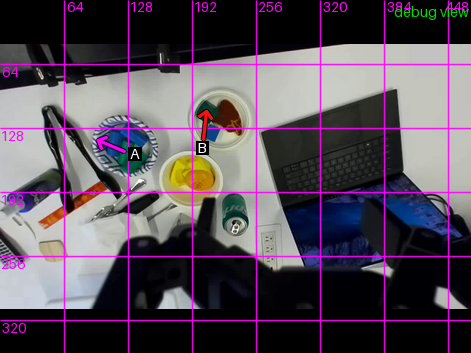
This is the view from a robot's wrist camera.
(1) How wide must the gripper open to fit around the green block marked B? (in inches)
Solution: 1.8 in
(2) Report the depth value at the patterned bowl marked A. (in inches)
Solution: 24.4 in
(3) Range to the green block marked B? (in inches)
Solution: 25.3 in
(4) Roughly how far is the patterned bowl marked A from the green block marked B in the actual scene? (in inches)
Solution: 10.1 in
